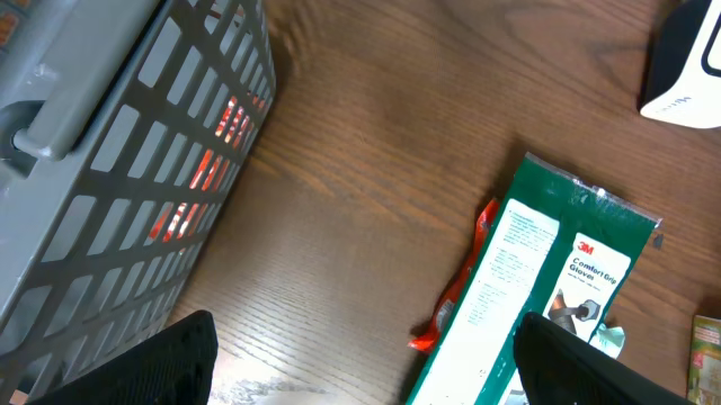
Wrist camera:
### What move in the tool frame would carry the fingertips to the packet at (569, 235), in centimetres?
right by 18.7 / down by 10.0 / forward by 21.2

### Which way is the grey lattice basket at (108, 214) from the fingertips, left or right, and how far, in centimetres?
left by 10.6

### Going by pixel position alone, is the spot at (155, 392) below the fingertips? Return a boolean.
true

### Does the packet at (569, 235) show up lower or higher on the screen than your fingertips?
higher

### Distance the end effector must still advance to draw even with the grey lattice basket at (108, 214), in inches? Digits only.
2.5

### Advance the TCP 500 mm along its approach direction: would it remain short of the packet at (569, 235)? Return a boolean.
false

